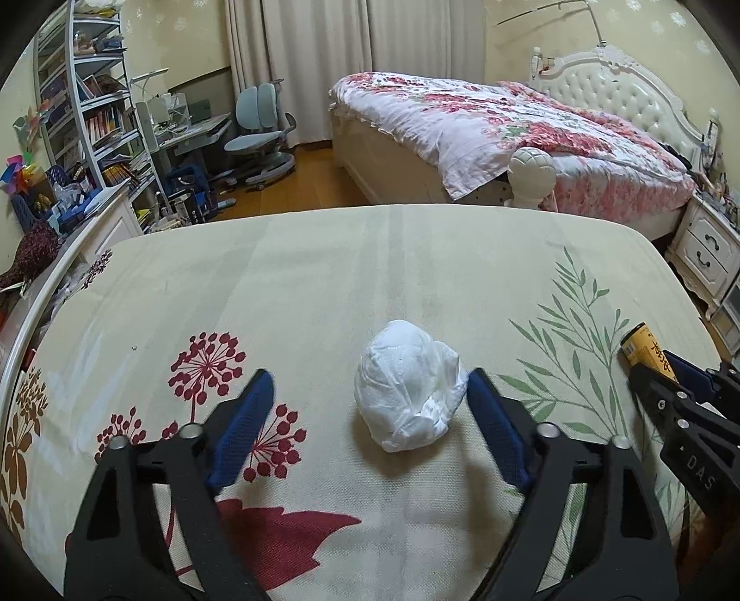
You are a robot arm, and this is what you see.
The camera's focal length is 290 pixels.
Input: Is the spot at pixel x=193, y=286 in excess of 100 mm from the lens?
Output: yep
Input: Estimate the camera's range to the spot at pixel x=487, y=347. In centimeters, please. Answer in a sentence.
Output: Measured from the camera, the spot at pixel x=487, y=347 is 14.7 cm away.
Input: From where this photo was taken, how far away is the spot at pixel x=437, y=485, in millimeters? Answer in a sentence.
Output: The spot at pixel x=437, y=485 sits 100 mm from the camera.
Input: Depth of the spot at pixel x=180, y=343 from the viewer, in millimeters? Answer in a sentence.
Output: The spot at pixel x=180, y=343 is at a depth of 161 mm.
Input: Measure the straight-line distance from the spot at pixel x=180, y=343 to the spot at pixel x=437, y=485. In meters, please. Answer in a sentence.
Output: The spot at pixel x=437, y=485 lies at a distance from the spot at pixel x=180, y=343 of about 0.176 m.
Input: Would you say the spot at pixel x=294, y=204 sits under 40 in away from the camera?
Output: nope
